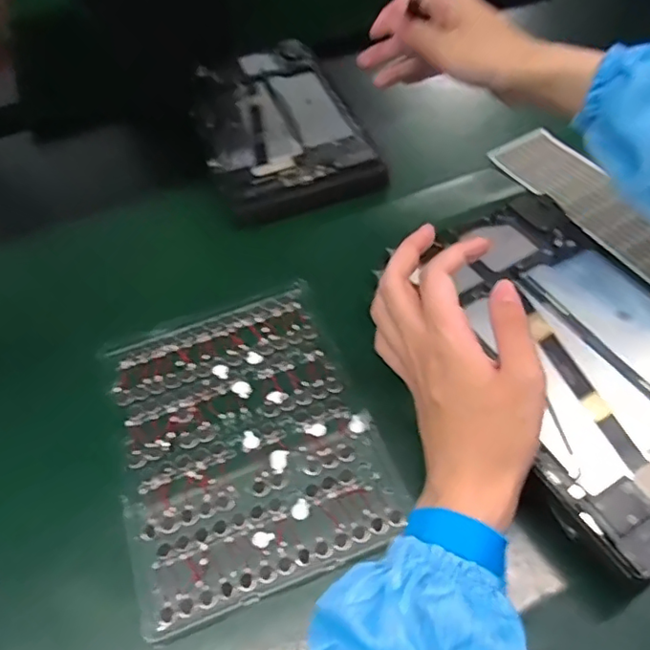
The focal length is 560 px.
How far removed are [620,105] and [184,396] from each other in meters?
0.347

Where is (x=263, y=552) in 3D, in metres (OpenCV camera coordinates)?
(-0.037, 0.135, 0.334)

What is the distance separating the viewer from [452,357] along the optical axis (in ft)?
0.953

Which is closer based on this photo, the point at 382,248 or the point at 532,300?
the point at 532,300

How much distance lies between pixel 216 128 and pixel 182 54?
0.142 metres

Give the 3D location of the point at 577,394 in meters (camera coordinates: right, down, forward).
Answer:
(0.152, 0.042, 0.337)

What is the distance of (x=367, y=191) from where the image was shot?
1.688 ft

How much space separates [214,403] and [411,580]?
0.640 feet

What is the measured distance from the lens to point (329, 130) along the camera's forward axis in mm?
552

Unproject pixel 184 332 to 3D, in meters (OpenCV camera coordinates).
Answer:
(-0.109, 0.006, 0.432)

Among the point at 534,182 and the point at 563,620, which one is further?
the point at 534,182

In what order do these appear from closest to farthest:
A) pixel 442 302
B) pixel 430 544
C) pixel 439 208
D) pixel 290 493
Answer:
pixel 430 544
pixel 442 302
pixel 290 493
pixel 439 208

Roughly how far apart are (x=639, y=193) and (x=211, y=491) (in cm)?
33.8

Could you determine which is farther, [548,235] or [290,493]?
[548,235]

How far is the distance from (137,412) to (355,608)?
21.3 cm

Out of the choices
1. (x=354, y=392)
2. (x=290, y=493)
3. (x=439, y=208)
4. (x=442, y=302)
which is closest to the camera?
(x=442, y=302)

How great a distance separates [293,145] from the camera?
0.540 metres

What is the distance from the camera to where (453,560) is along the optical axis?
0.857 ft

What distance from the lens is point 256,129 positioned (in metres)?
0.559

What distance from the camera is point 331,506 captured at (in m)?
0.349

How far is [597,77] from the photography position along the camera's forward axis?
0.364 meters

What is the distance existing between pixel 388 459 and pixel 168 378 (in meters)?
0.171

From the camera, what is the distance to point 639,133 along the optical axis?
346 millimetres
